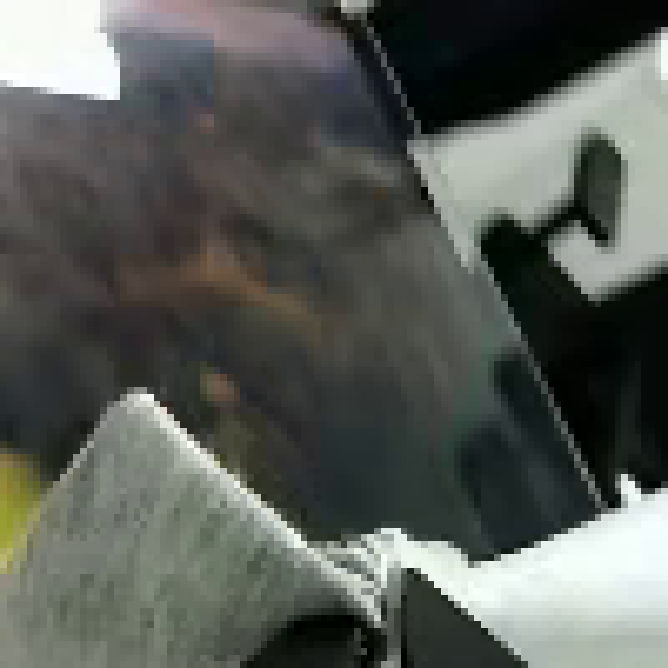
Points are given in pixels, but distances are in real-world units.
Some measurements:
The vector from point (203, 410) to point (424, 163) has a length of 50 centimeters.
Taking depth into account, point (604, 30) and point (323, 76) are 59 centimeters apart.
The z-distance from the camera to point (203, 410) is 101 centimeters.
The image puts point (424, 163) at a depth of 144 centimeters.
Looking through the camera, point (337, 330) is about 118 centimeters away.
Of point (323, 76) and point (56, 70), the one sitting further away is point (323, 76).
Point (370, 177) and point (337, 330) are 21 centimeters apart.
